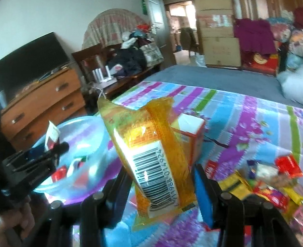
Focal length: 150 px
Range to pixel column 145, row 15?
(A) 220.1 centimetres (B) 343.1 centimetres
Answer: A
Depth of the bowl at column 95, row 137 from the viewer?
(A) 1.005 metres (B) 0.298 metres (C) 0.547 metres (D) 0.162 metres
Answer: C
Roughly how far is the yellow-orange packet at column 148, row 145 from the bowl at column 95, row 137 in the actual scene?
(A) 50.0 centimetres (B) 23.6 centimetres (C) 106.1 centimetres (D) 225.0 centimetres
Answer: A
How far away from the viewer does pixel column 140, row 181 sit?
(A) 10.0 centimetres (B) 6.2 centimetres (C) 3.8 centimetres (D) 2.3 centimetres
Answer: A
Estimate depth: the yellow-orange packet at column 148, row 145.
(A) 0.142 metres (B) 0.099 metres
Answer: B
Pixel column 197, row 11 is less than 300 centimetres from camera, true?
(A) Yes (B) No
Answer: A
